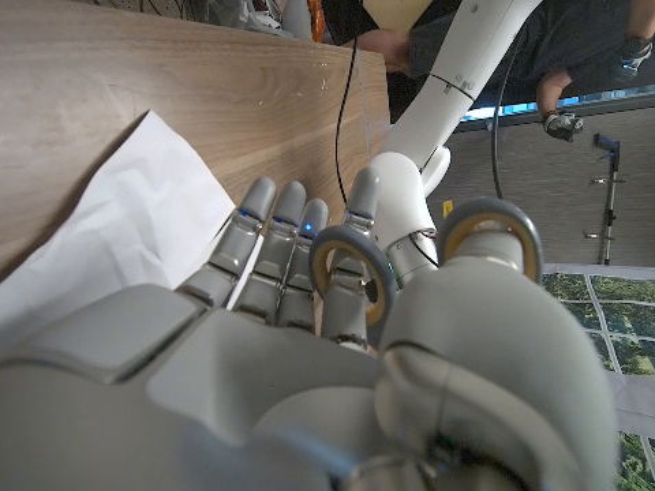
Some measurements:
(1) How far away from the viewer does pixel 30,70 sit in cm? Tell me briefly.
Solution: The camera is 18.0 cm from pixel 30,70.
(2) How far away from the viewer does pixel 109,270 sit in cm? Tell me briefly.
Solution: The camera is 20.8 cm from pixel 109,270.
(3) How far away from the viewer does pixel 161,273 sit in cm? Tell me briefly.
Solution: The camera is 24.1 cm from pixel 161,273.
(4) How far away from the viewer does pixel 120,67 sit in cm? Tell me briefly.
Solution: The camera is 22.3 cm from pixel 120,67.
